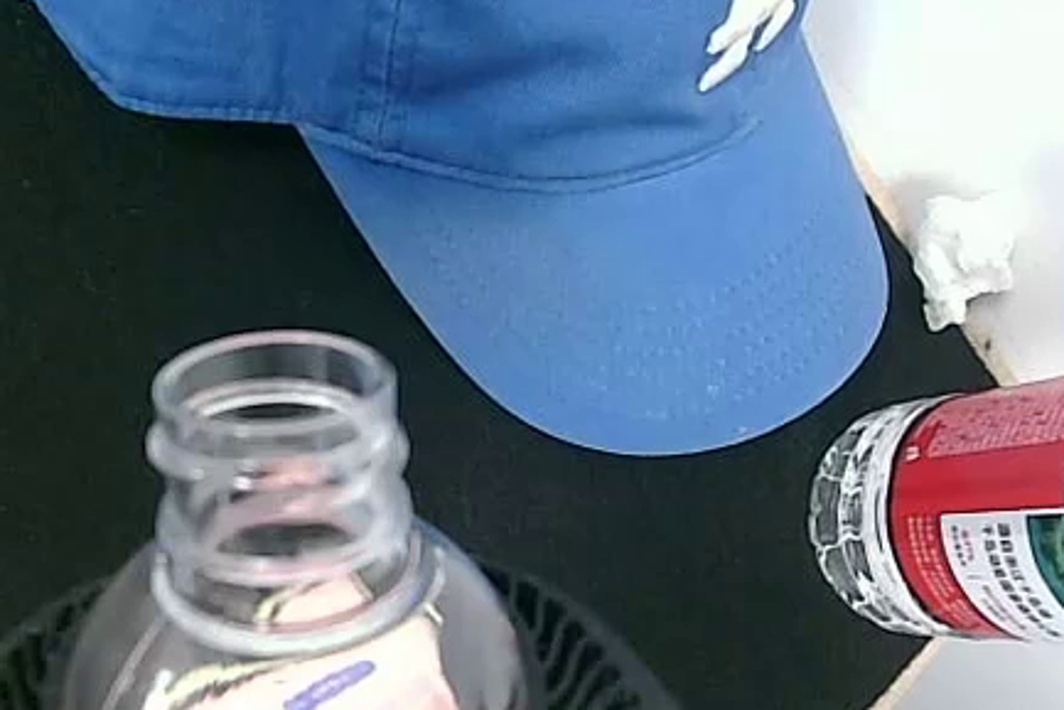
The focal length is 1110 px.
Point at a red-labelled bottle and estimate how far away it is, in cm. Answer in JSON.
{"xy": [1006, 504], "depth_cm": 23.0}
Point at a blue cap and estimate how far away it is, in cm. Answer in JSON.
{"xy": [468, 119], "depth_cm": 22.2}
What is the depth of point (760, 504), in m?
0.289
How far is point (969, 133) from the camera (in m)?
0.307
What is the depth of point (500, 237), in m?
0.249
